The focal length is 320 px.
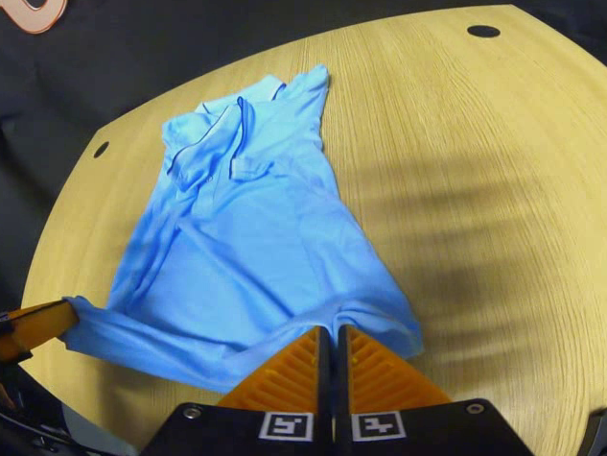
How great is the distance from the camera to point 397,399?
0.087m

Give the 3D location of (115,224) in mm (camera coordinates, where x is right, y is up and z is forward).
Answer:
(-275, -1, 391)

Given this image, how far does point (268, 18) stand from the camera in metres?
0.442

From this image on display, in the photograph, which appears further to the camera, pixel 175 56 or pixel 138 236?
pixel 175 56

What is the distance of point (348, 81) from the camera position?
1.202 feet

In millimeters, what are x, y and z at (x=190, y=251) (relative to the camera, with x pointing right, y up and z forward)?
(-112, -28, 292)

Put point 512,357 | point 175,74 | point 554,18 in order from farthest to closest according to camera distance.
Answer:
point 175,74 > point 554,18 > point 512,357

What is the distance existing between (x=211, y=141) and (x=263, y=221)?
149 mm

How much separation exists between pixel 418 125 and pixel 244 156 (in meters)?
0.191

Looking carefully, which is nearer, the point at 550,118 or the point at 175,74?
the point at 550,118

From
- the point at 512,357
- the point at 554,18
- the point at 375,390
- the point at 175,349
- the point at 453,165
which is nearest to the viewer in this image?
the point at 375,390

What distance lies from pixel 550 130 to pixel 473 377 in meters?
0.259

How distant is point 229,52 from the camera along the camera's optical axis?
519 millimetres

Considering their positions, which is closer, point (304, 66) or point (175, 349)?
point (175, 349)

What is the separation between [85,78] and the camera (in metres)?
0.513

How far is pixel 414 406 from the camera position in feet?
0.267

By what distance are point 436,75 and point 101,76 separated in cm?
70.9

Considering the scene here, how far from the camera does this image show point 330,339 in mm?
138

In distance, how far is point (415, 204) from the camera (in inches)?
9.30

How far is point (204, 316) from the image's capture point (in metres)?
0.247

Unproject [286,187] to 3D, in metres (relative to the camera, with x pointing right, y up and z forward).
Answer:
(-0.016, 0.043, 0.286)

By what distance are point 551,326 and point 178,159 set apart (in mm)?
390

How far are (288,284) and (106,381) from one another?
0.254 m
